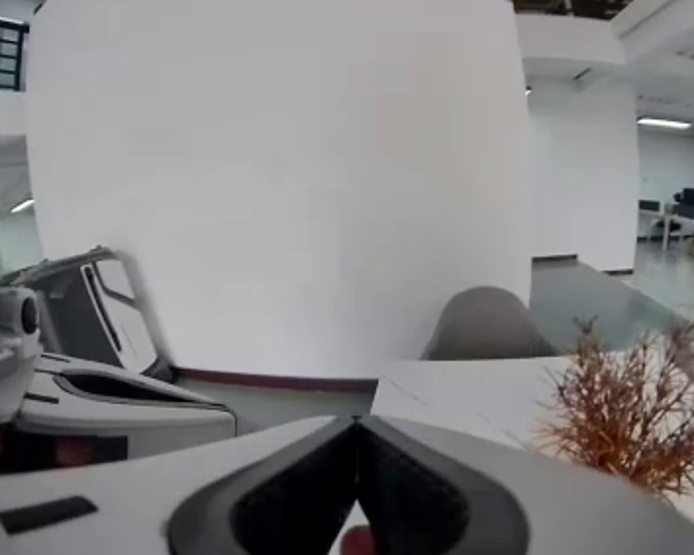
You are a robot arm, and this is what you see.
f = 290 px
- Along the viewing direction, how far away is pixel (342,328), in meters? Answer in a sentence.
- The z-distance from the camera to pixel (342,328) is 1.662 meters.
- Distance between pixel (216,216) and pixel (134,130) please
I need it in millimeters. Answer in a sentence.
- The distance of pixel (216,216) from pixel (134,130) is about 842 millimeters.
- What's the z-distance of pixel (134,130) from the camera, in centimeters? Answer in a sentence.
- The camera is separated from pixel (134,130) by 153.8 centimeters.
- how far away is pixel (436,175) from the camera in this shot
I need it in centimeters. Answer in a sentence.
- In camera coordinates, pixel (436,175) has a depth of 133.2 centimeters.
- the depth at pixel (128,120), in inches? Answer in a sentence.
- Seen from the camera, pixel (128,120) lies at a depth of 60.0 inches.
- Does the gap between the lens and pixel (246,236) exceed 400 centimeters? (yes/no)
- No.
